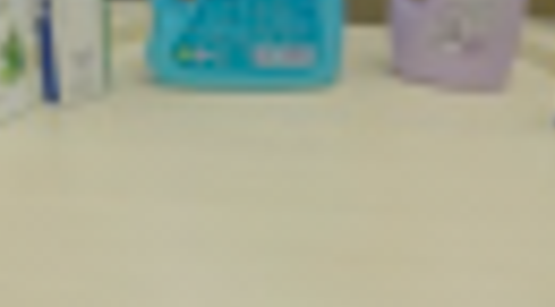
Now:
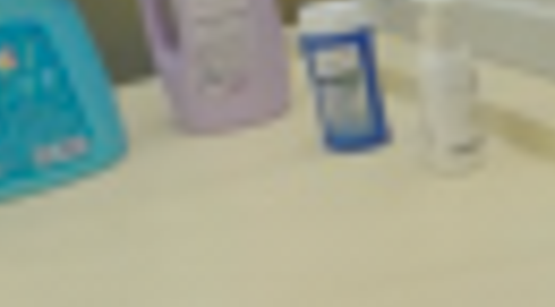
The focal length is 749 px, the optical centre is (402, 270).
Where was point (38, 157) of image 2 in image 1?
[257, 56]
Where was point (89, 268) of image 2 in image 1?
[336, 169]
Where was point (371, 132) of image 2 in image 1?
out of view
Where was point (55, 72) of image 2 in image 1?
out of view
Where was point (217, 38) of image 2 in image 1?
out of view
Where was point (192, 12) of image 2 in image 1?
out of view
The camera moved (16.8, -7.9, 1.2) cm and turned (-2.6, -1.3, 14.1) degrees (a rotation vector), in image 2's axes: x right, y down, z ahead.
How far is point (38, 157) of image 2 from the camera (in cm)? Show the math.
Match in image 1: (257, 56)
Lens distortion: too large to triangulate
Depth by eye ≈ 61.3 cm
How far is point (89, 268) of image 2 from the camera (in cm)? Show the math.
Match in image 1: (336, 169)
Lens distortion: too large to triangulate
Depth by eye ≈ 49.4 cm
